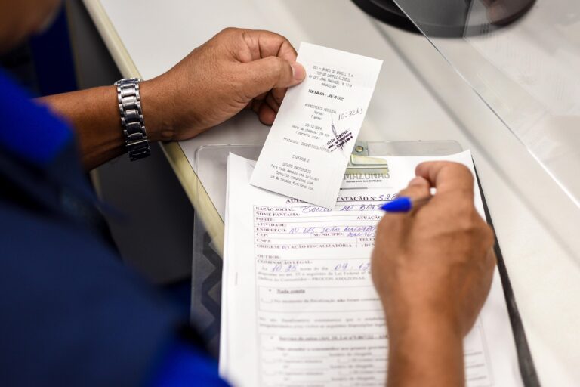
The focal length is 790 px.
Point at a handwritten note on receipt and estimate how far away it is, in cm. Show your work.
Position in the image: (317, 126)
Edges: (288, 196), (349, 54)
Apparent span = sqrt((349 - 288)**2 + (196 - 54)**2) = 155 px
True span ~ 13.0 cm
Distance = focal length * true span / apparent span = 790 * 13.0 / 155 = 66.3 cm
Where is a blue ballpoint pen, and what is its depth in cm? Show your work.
Position in the image: (403, 204)
Edges: (381, 208), (432, 196)
Apparent span = sqrt((432 - 381)**2 + (208 - 196)**2) = 52 px
True span ~ 3.9 cm
Distance = focal length * true span / apparent span = 790 * 3.9 / 52 = 59.2 cm
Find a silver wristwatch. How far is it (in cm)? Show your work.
Position in the image: (132, 118)
Edges: (125, 78), (139, 159)
Apparent span = sqrt((139 - 125)**2 + (159 - 78)**2) = 82 px
True span ~ 7.4 cm
Distance = focal length * true span / apparent span = 790 * 7.4 / 82 = 71.3 cm
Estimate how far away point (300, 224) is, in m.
0.641
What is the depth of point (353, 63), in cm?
67.0
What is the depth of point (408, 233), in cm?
58.9
